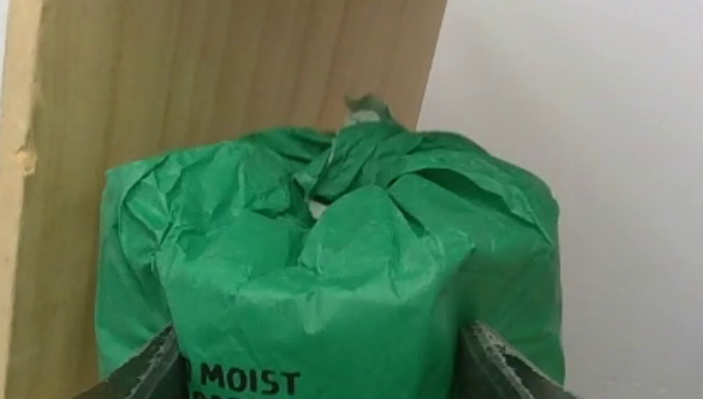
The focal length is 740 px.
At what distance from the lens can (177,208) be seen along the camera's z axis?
14.0 cm

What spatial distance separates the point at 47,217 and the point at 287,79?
0.327 feet

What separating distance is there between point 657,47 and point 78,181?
389 millimetres

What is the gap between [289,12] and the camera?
251 mm

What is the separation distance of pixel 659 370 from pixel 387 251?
0.467 m

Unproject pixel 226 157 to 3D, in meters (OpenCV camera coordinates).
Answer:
(-0.025, -0.008, 0.151)

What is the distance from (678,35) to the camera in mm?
470

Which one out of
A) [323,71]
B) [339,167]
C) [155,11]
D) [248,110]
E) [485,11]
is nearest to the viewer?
[339,167]

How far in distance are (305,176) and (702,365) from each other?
1.545 feet

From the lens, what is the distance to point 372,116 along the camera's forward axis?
18.0 cm

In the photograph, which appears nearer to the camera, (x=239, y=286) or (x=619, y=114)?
(x=239, y=286)

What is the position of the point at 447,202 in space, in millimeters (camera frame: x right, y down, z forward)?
(18, 1, 143)

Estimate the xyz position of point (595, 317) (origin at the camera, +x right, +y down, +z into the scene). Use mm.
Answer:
(169, 82, 511)

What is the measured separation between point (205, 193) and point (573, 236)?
1.297 feet

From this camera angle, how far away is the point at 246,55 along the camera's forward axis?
9.45 inches

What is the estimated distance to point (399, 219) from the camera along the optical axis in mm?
135

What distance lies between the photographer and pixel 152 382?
10.7cm

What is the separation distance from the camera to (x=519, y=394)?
102 mm

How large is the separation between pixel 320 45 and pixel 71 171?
109 millimetres

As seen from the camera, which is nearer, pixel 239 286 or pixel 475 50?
pixel 239 286

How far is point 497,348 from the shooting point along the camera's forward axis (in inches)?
4.89

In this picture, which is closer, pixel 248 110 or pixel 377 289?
pixel 377 289

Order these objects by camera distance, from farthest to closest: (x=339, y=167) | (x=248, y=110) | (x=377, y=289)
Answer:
(x=248, y=110) > (x=339, y=167) > (x=377, y=289)
